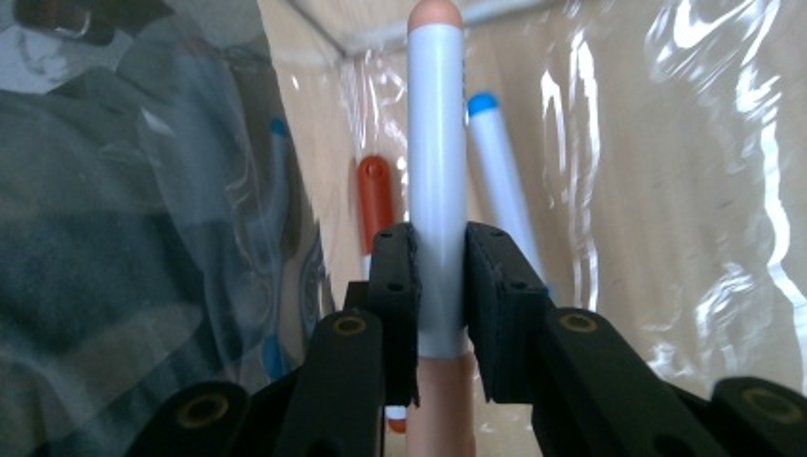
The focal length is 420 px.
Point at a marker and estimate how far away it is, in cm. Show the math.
Pixel: (440, 421)
Endpoints: (413, 228), (465, 228)
Apparent size = 465 − 413 = 52 px
Physical size ≈ 1.4 cm
Depth = focal length × physical size / apparent size = 420 × 1.4 / 52 = 11.3 cm
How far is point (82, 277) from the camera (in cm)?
22.1
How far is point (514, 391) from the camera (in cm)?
8.2
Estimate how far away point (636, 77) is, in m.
0.176
